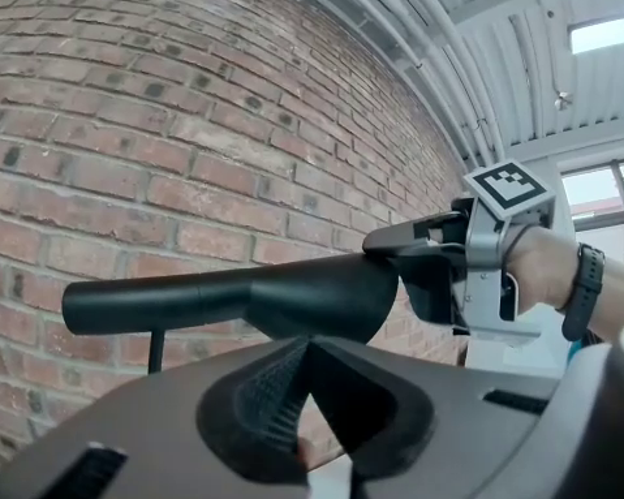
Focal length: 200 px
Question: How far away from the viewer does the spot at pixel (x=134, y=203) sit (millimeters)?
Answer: 215

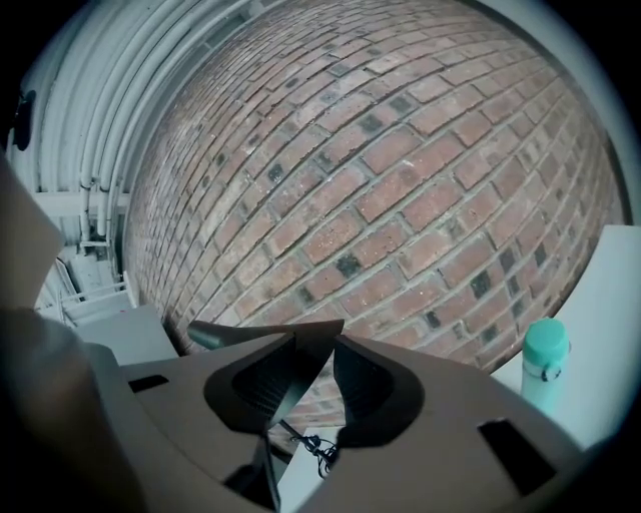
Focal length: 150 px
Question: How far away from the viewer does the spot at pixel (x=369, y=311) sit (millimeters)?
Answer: 259

